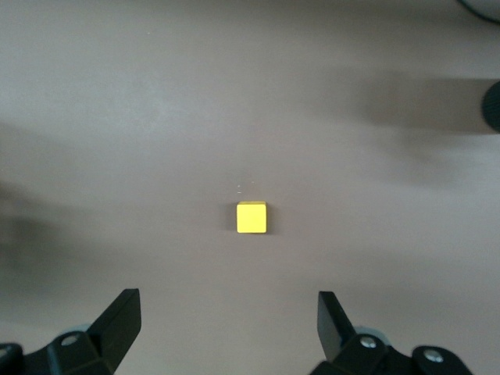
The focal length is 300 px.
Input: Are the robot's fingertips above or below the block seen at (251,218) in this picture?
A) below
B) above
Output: A)
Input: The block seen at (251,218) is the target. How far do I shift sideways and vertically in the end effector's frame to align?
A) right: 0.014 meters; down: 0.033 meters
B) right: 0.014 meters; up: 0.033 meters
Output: A)
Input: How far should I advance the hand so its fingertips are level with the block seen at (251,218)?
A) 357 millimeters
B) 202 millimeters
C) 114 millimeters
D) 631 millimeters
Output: A)
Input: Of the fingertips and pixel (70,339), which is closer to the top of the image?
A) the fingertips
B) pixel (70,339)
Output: A)
